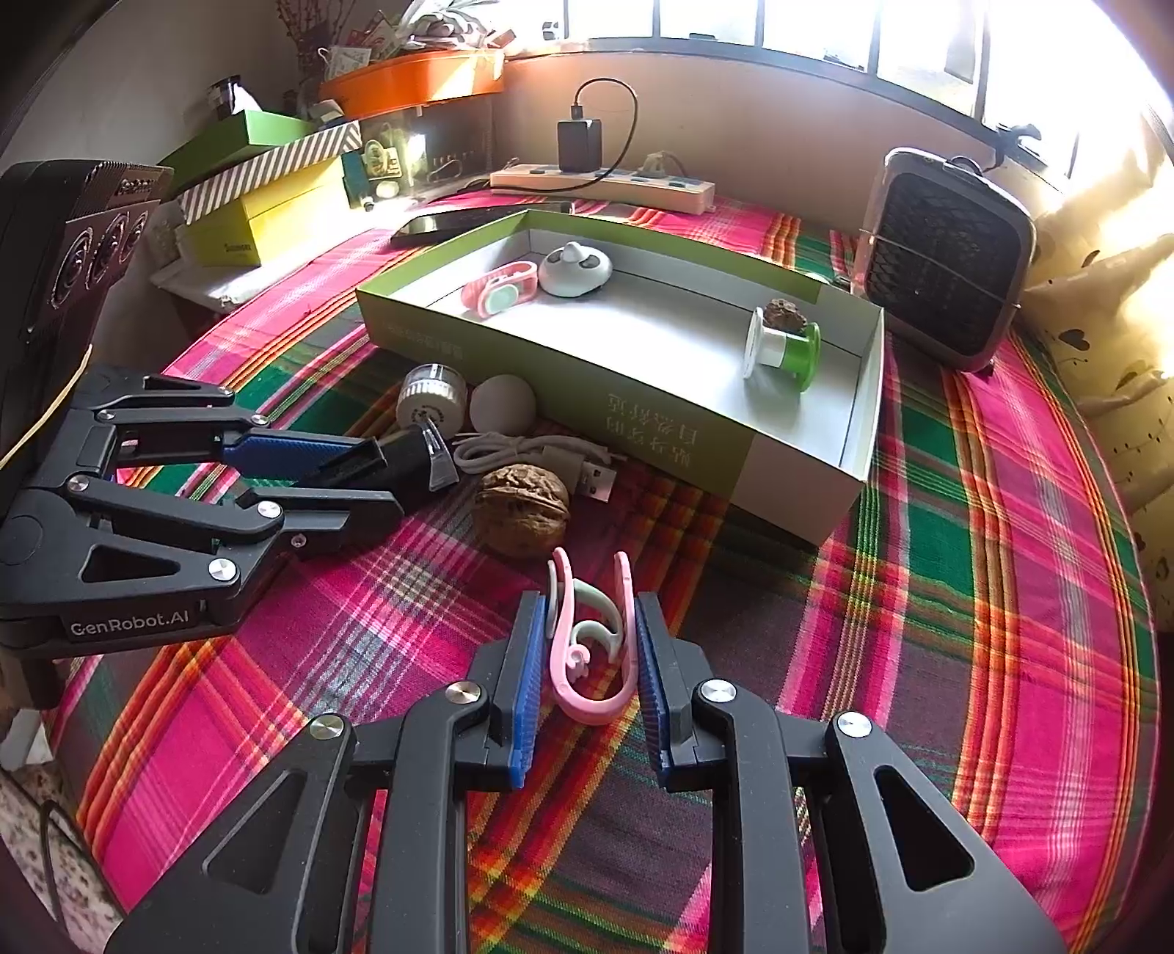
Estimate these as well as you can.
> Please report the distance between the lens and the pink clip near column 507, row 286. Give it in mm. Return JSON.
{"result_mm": 224}
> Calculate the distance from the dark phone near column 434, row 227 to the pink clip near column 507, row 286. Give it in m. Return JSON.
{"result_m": 0.182}
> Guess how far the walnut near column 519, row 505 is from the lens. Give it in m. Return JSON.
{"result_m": 0.129}
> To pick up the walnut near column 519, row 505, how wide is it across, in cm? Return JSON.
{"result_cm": 2.9}
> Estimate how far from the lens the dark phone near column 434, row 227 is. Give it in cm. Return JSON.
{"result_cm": 32.9}
